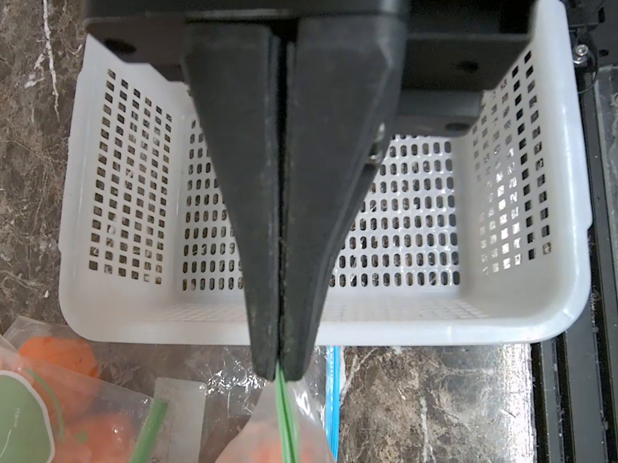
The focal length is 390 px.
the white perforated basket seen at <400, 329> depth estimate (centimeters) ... 23.6
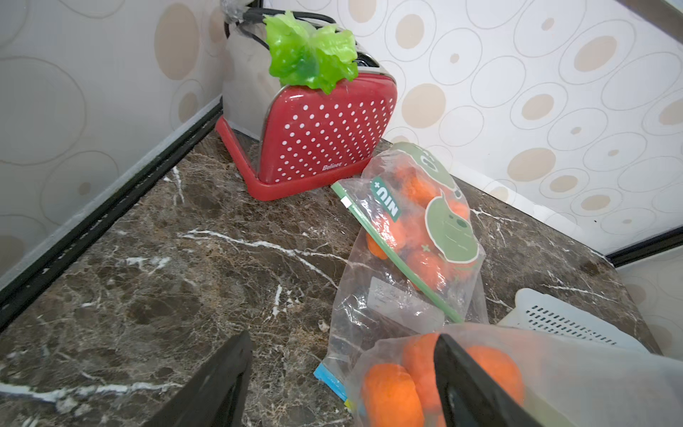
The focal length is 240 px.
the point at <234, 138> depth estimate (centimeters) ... 39.2
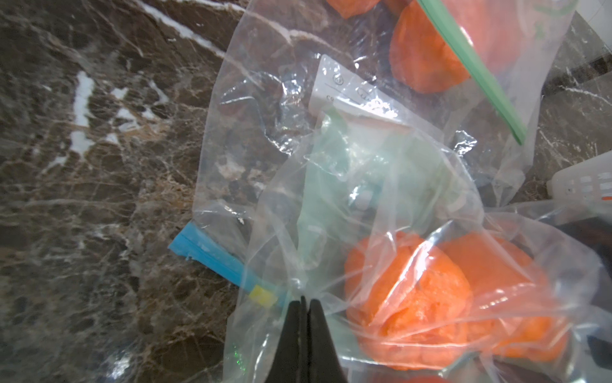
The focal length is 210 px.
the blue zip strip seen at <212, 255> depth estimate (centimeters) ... 11.6
